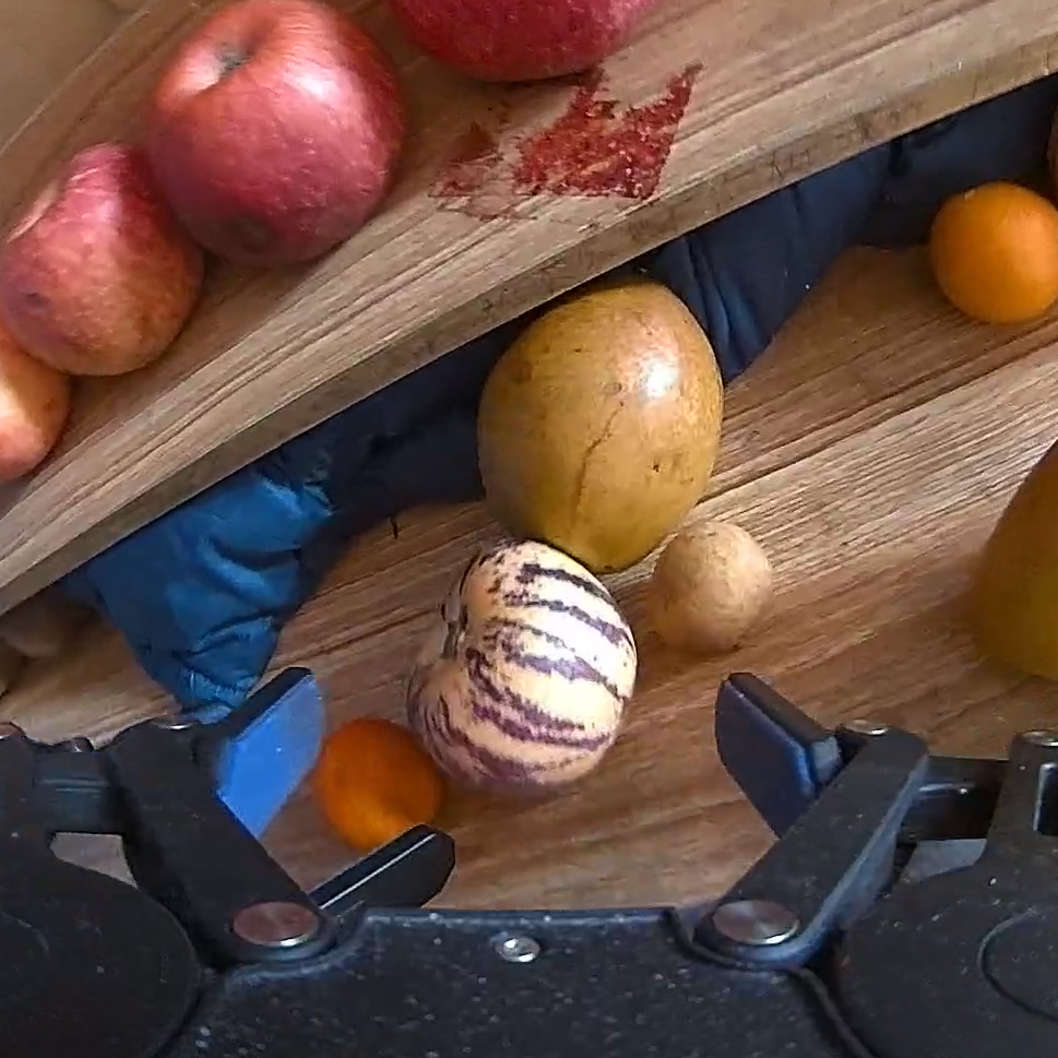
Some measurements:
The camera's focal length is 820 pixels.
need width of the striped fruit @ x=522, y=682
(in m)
0.043 m
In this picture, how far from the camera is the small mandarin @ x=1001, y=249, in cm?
15.3 cm
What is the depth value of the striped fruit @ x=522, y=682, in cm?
15.3 cm
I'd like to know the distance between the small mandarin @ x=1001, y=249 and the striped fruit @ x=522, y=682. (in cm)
13.9 cm
